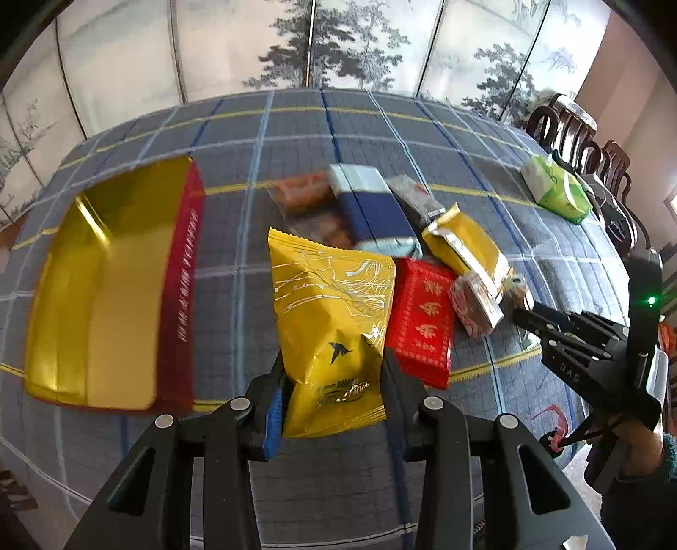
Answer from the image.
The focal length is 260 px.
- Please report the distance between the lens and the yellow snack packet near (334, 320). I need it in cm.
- about 9.2cm
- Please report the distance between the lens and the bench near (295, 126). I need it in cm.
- about 33.0cm
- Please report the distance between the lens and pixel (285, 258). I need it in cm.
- about 10.1cm
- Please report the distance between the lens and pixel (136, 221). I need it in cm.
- about 21.7cm
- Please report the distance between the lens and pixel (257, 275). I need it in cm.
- about 20.4cm
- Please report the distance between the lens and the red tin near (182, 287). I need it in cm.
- about 16.5cm
